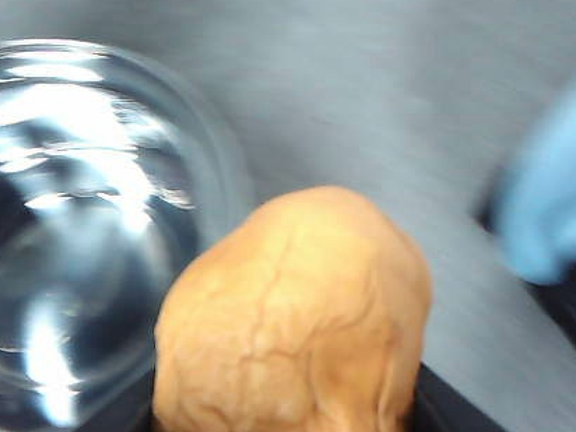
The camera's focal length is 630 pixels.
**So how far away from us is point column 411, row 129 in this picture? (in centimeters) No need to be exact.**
approximately 49 centimeters

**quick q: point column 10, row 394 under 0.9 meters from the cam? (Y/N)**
Y

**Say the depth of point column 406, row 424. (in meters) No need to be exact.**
approximately 0.11 meters

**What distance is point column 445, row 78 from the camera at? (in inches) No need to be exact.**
approximately 20 inches

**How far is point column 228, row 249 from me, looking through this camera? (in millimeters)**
approximately 111 millimeters

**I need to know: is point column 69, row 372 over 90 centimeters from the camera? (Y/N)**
N

